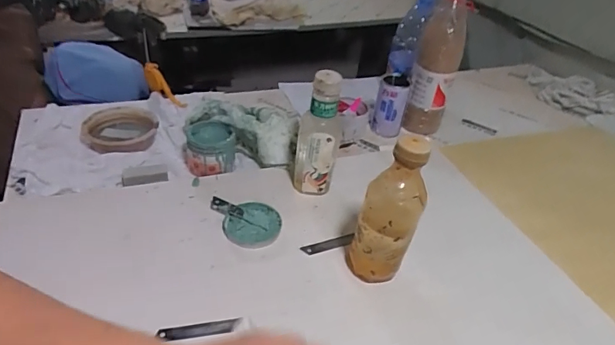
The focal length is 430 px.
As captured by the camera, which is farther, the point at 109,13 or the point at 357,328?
the point at 109,13

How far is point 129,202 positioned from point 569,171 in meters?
0.78

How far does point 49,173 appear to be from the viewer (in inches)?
28.15

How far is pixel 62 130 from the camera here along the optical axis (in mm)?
849

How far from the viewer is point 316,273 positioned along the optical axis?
579 mm

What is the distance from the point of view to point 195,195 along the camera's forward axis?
2.255 feet

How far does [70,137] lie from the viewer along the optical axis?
83.7 cm

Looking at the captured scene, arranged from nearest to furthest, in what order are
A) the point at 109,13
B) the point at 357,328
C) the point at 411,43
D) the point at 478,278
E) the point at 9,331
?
the point at 9,331 → the point at 357,328 → the point at 478,278 → the point at 411,43 → the point at 109,13

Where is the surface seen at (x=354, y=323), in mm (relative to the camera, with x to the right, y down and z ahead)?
(55, 178, 509)

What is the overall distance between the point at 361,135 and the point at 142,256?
0.50 m

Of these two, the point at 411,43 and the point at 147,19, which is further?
the point at 147,19

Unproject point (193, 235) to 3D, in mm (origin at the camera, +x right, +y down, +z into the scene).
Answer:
(-167, 93, 631)

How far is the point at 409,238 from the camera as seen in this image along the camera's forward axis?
0.53 meters

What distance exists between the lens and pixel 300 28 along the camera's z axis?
1.47 m

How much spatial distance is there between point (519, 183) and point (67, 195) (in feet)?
2.53

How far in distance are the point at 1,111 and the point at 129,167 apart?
57.8 cm

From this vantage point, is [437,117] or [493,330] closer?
[493,330]

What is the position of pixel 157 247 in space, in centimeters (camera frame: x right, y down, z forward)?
(-21.3, 10.7, 61.1)

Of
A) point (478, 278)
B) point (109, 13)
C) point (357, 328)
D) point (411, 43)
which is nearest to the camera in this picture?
point (357, 328)

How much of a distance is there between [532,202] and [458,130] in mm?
253

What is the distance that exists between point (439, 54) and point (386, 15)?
100.0 centimetres

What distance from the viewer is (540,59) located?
1.37 m

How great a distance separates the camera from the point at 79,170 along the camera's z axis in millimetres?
736
